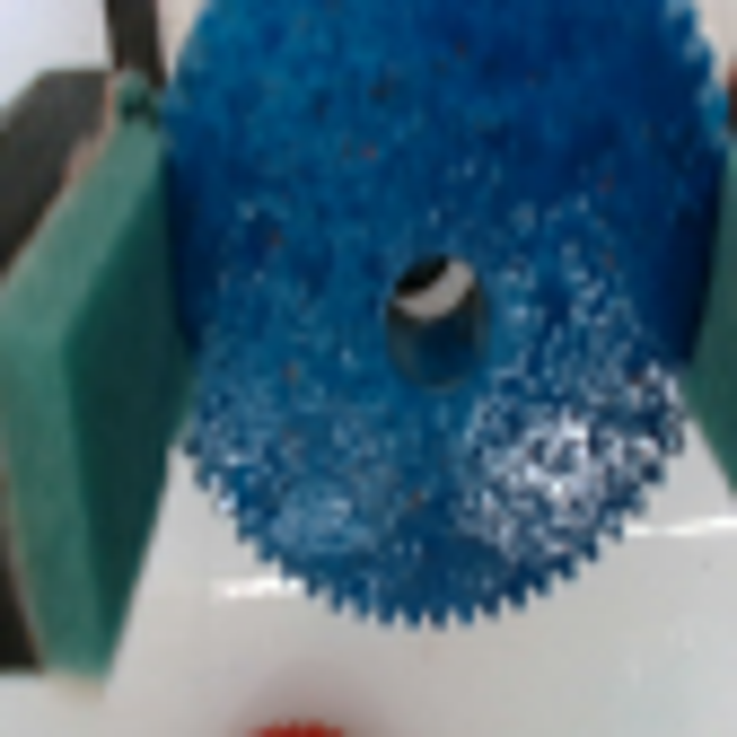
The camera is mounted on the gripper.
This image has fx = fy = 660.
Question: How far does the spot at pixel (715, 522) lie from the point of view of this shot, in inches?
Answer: approx. 12.5 in

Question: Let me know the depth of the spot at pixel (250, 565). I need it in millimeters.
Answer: approx. 327 mm

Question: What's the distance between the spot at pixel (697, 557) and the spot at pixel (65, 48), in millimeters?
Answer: approx. 412 mm

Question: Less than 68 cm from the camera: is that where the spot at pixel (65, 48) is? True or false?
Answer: true

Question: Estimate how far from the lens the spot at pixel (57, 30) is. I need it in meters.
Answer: approx. 0.283 m

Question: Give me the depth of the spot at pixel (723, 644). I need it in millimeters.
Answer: approx. 337 mm

